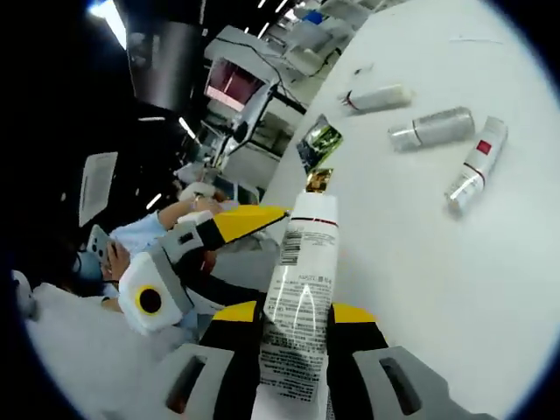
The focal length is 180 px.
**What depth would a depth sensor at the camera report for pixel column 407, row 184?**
~0.196 metres

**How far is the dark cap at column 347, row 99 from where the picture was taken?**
~0.293 metres

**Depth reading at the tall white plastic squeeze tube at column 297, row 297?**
~0.102 metres

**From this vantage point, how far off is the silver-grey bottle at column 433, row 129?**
~0.150 metres

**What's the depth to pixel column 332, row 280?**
~0.111 metres

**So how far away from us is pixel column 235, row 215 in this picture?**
~0.117 metres

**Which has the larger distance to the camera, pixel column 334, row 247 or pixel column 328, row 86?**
pixel column 328, row 86

